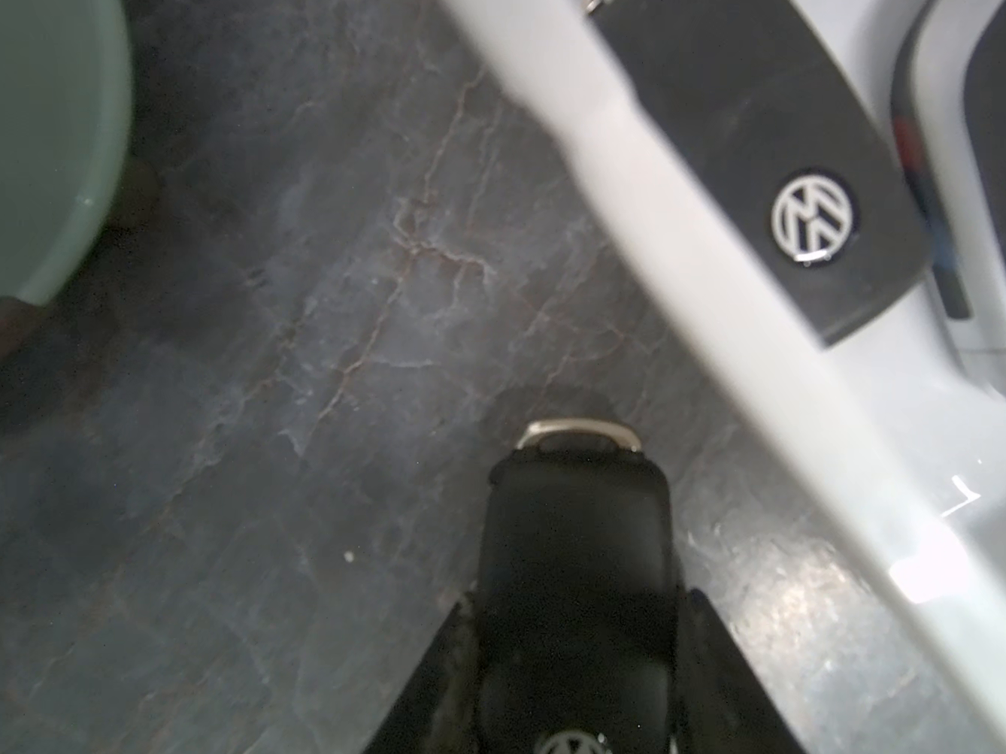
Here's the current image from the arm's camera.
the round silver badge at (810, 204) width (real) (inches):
0.5
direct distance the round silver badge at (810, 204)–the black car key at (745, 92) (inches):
0.7
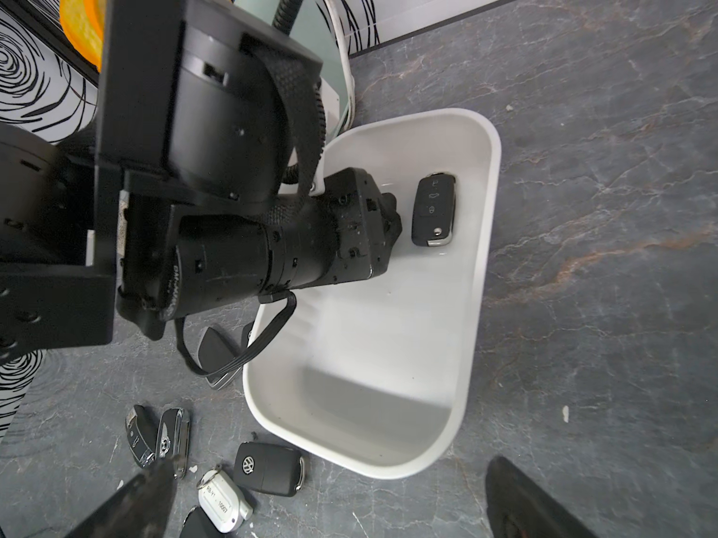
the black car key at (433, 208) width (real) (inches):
1.3
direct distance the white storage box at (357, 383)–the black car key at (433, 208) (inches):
6.0
